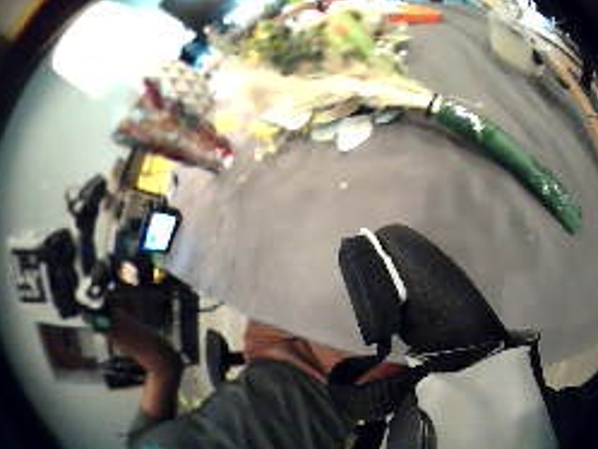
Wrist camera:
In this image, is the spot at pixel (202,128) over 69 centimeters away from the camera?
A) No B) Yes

A)

